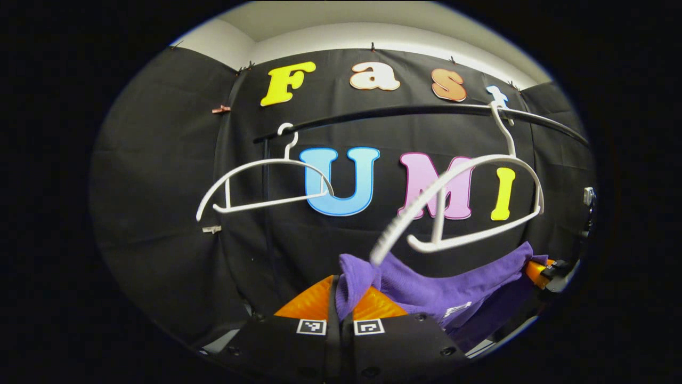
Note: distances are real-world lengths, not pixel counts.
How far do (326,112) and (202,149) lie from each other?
2.215ft

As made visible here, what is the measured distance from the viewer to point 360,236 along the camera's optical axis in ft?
2.329

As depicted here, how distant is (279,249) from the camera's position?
31.34 inches

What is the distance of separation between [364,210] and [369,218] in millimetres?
46

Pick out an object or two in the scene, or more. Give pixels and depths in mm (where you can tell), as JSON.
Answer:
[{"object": "bare white hanger", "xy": [469, 197]}, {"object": "purple knit garment", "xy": [453, 285]}, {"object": "black rail", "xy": [405, 111], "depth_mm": 206}]

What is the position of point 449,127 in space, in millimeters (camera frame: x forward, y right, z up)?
(591, 488, 342)

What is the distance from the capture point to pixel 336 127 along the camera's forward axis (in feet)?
2.206

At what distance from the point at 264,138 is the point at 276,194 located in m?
0.415

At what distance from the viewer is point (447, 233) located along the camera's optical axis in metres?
0.632

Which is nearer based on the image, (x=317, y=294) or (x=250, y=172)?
(x=317, y=294)

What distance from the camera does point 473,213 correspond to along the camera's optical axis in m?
0.593

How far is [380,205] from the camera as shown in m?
0.681

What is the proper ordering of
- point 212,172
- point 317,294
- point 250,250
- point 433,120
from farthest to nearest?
point 250,250 → point 212,172 → point 433,120 → point 317,294

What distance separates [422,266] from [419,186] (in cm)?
42.0

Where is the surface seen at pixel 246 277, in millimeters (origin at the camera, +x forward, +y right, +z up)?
(828, -589, -584)

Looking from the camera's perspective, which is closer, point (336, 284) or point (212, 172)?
point (336, 284)

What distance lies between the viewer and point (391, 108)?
0.214 m

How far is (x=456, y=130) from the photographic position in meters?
0.586
